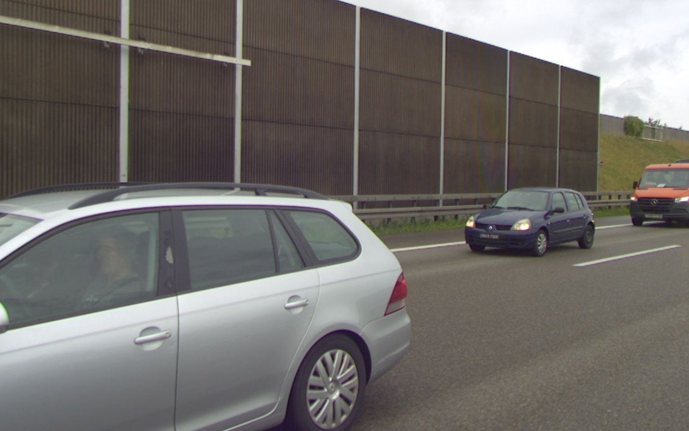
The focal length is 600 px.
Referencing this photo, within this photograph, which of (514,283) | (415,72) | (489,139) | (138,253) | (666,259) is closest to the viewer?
(138,253)

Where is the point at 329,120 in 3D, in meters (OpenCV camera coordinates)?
(-0.50, -2.90, 19.16)

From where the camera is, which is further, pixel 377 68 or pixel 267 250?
pixel 377 68

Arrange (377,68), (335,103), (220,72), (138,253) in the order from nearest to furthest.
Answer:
(138,253) < (220,72) < (335,103) < (377,68)

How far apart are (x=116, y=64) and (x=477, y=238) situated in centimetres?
922

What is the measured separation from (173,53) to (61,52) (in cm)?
292

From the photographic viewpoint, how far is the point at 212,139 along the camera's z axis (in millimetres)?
15881

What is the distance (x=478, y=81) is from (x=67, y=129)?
17.3m

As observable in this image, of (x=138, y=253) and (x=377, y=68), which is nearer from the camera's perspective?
(x=138, y=253)

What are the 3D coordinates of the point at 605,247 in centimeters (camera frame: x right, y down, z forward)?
(597, 68, 1486)

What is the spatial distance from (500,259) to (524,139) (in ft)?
57.1

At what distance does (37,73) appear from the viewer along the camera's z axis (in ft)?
40.8

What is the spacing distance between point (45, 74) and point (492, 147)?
746 inches

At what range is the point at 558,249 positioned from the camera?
46.2ft

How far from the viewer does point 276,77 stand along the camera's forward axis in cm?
1744

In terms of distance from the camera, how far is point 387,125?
21.3 meters

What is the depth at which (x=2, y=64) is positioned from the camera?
11834mm

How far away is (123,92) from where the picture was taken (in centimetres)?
1397

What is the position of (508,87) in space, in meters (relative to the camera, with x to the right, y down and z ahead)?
(7.11, -5.43, 27.27)

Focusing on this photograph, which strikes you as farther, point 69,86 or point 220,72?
point 220,72

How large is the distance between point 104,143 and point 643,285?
36.5 feet

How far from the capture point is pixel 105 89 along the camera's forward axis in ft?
44.6

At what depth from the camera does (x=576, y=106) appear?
32.1 m
